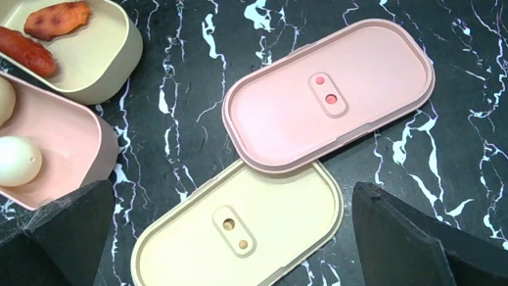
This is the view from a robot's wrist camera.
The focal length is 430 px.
Moving straight along its axis, the tool tip reaches the level of the white egg at (10, 156) after fifteen centimetres.
The white egg at (10, 156) is positioned to the gripper's left.
Laterally, the pink lunch box tray at (352, 81) lies away from the gripper tips by ten centimetres right.
To be level with the pink lunch box tray at (352, 81), the gripper must still advance twenty centimetres.
